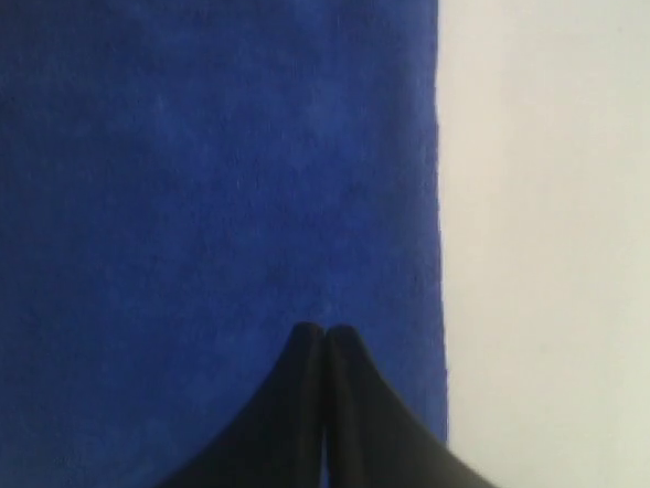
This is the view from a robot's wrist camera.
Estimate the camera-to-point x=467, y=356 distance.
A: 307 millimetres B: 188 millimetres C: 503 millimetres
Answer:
B
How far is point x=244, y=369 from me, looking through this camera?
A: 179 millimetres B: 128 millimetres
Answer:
A
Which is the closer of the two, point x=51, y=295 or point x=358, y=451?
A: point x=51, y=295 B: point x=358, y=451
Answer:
B
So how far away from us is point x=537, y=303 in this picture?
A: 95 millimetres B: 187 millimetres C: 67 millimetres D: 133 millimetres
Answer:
B
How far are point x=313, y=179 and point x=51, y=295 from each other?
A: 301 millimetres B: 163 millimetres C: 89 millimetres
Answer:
C
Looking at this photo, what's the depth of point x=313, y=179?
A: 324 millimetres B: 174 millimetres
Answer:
B
